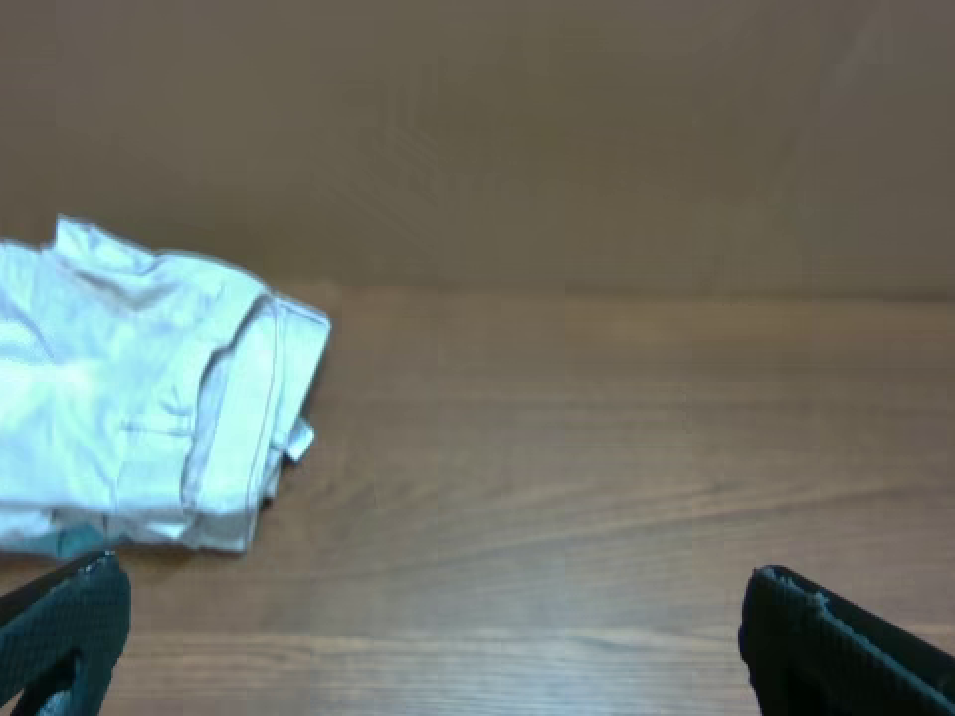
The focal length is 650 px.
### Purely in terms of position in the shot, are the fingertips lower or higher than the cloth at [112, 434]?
Lower

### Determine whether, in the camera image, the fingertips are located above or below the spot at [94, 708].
Above

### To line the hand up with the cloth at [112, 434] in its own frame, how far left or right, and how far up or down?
22.4 centimeters left and 16.6 centimeters down

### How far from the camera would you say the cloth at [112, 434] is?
Around 43.9 centimeters

